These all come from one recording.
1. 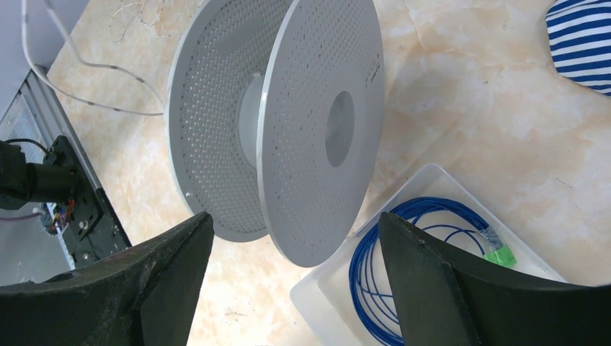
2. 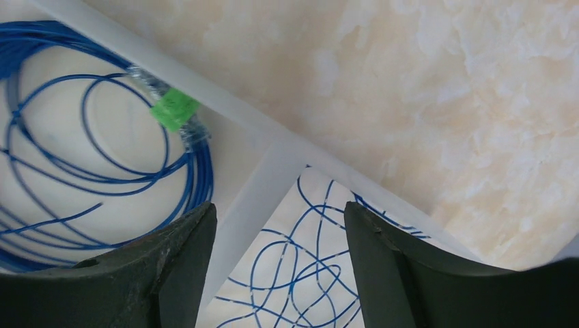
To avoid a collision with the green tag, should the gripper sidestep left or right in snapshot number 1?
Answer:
left
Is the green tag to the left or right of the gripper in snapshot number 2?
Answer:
left
